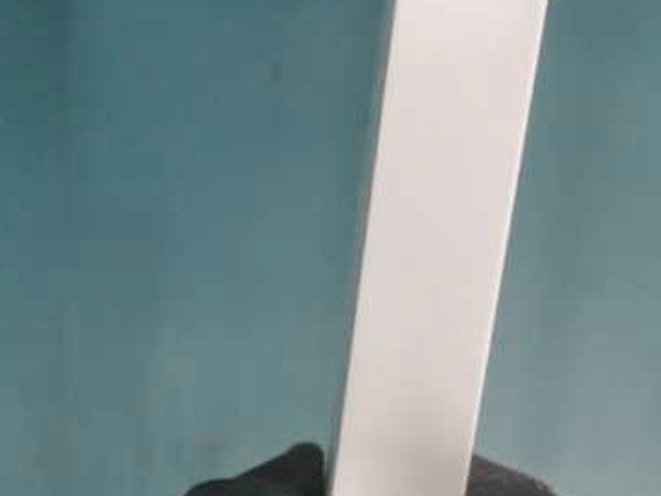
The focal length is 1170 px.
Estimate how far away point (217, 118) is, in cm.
41.1
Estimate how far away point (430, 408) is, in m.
0.12
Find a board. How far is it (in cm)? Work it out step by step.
Position in the image: (428, 344)
Opposite edges: (346, 382), (480, 399)
Span in the image = √((480 - 346)² + (399 - 382)²) = 135 px
True span ≈ 1.4 cm
Depth = focal length × true span / span in the image = 1170 × 1.4 / 135 = 12.1 cm
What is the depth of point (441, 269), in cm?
12.0
